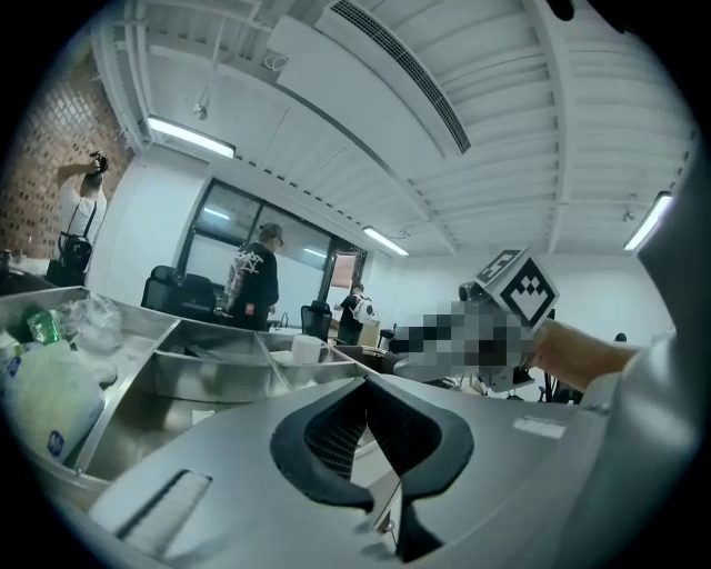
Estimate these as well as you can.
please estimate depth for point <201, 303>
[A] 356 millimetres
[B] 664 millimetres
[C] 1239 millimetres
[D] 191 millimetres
C

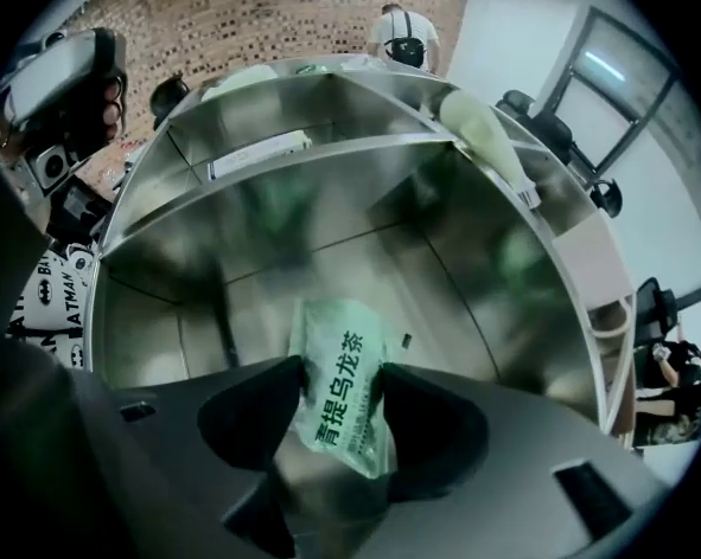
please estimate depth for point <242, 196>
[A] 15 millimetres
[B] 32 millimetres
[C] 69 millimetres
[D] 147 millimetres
C

